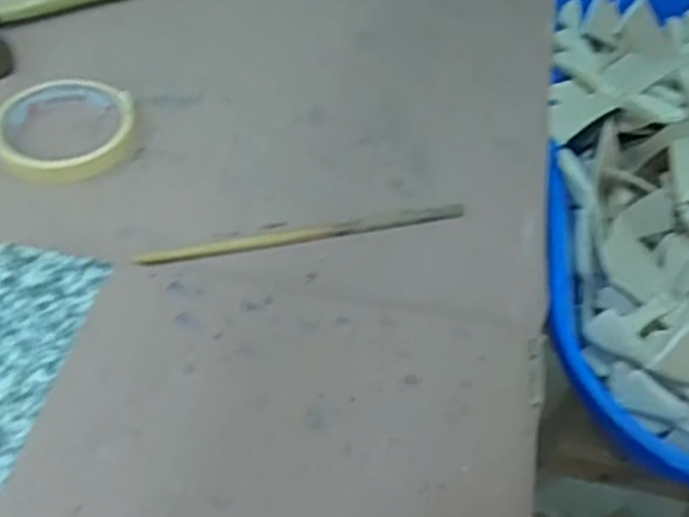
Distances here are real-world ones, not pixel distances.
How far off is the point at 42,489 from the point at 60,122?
28.9cm

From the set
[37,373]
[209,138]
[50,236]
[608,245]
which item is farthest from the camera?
[608,245]

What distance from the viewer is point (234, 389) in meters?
0.38

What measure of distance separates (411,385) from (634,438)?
6.92 inches

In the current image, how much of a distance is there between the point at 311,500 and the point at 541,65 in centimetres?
49.5

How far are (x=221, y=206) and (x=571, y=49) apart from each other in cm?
38.3

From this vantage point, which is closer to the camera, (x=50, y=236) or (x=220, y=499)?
(x=220, y=499)

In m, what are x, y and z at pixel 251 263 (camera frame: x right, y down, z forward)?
(-0.053, 0.003, 0.448)

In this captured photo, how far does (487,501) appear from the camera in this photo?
0.35 m

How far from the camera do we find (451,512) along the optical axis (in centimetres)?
34.5

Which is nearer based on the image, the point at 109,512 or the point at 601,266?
the point at 109,512

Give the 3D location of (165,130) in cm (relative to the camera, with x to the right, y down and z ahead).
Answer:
(-12.3, -8.9, 54.3)

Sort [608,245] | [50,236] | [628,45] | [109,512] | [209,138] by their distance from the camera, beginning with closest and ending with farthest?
[109,512], [50,236], [209,138], [608,245], [628,45]

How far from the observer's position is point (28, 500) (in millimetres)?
344

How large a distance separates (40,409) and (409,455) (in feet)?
0.58

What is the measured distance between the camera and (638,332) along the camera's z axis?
58.8 cm

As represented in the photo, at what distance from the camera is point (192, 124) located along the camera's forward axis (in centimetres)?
54.0

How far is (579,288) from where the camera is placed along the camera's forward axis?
0.65m

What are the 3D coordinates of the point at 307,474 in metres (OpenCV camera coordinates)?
(-0.017, 0.097, 0.354)

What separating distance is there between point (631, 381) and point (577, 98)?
24.6 cm

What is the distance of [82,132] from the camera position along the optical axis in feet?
1.79

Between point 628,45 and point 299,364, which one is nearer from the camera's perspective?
point 299,364

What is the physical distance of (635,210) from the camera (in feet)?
2.10
